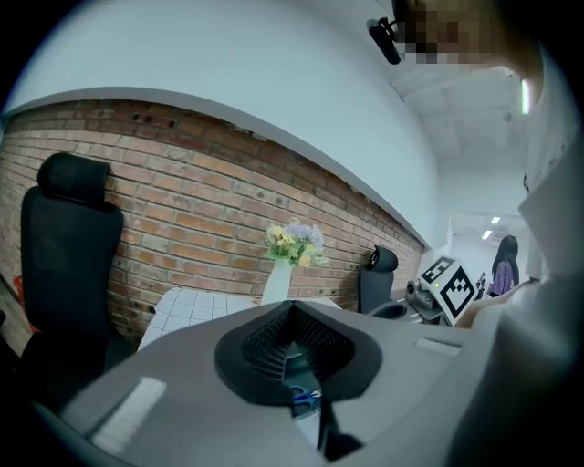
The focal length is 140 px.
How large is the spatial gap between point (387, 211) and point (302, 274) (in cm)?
77.2

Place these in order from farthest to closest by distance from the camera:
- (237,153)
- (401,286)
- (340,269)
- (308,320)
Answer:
(401,286) → (340,269) → (237,153) → (308,320)

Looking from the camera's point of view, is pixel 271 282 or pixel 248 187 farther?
pixel 248 187

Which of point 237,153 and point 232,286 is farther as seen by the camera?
point 232,286

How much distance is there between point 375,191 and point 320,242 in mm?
510

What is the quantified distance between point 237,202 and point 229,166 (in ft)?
0.488

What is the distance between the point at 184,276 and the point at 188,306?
13.7cm

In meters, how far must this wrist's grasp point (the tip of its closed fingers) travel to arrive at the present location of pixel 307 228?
0.369

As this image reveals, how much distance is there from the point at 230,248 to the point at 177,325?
32.4 centimetres

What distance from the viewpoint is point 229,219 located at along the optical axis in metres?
0.508

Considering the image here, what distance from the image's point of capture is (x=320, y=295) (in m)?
0.772

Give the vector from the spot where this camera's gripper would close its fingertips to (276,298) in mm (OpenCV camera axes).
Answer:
(-64, 192, 375)

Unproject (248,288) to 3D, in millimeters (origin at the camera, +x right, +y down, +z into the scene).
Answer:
(-188, 247, 574)

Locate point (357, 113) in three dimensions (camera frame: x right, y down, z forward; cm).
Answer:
(35.9, -65.2, 56.5)

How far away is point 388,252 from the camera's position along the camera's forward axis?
854 mm

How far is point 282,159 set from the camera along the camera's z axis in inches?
22.41

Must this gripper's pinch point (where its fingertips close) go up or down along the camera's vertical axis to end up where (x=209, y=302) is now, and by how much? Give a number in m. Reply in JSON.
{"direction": "down", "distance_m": 0.203}

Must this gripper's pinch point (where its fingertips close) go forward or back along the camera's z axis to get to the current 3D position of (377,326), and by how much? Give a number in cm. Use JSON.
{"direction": "back", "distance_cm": 5.1}

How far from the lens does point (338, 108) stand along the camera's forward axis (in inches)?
20.04

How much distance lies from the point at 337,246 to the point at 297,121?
65.2 cm

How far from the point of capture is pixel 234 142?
47.3 centimetres

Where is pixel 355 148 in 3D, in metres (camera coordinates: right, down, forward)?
(0.314, -0.417, 0.575)

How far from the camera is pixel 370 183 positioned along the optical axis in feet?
2.135

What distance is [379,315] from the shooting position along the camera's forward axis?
20.8 centimetres

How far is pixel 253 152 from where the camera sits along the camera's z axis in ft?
1.677

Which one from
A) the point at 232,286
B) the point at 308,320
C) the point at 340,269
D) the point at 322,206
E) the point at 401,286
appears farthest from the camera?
the point at 401,286

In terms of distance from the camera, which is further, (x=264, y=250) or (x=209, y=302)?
(x=264, y=250)
